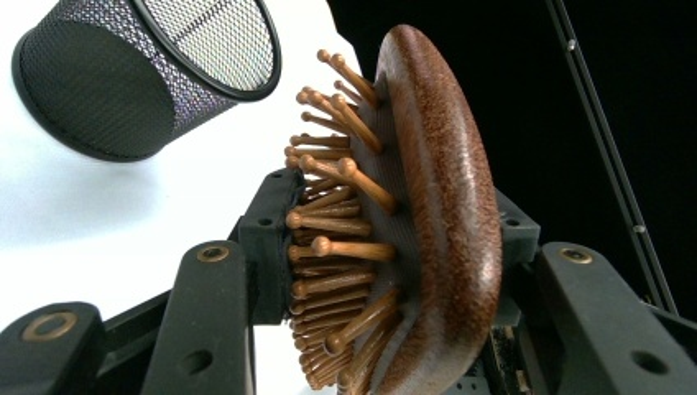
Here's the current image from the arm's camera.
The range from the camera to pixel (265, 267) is 8.3 cm.
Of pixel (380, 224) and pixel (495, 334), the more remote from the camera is pixel (495, 334).
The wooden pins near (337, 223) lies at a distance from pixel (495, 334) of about 17.0 cm.
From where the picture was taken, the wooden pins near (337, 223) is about 8.7 cm away.
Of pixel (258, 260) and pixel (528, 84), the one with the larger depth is pixel (528, 84).
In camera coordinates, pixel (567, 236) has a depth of 105.9 cm.
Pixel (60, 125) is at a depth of 17.8 cm.
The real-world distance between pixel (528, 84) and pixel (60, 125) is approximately 121.7 cm.
